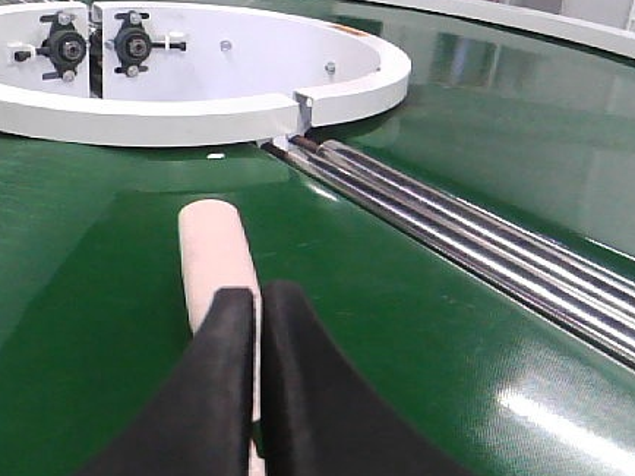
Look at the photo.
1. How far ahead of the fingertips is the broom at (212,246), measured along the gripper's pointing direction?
The broom at (212,246) is 25 cm ahead.
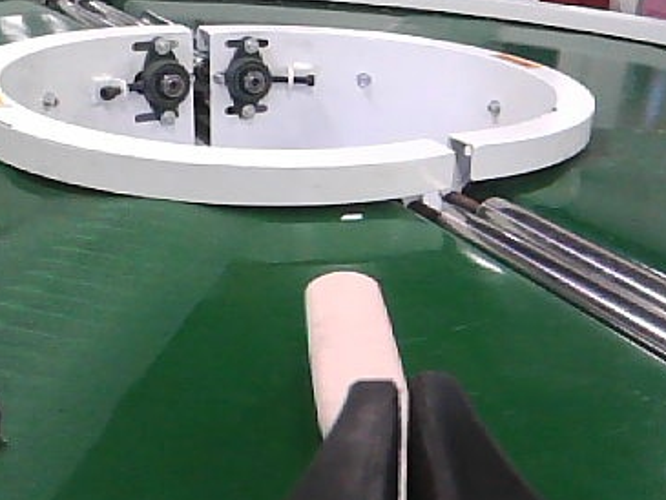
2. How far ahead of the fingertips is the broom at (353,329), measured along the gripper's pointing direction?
The broom at (353,329) is 26 cm ahead.
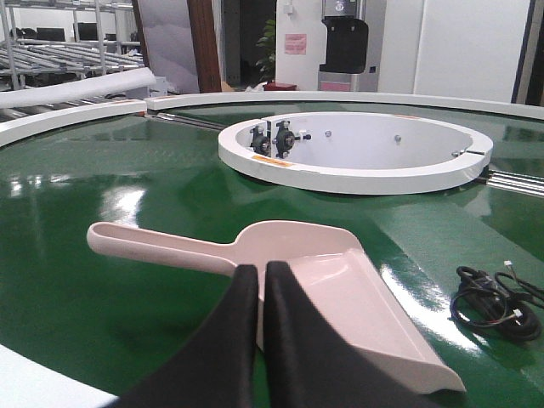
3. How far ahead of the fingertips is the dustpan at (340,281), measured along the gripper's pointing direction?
The dustpan at (340,281) is 27 cm ahead.
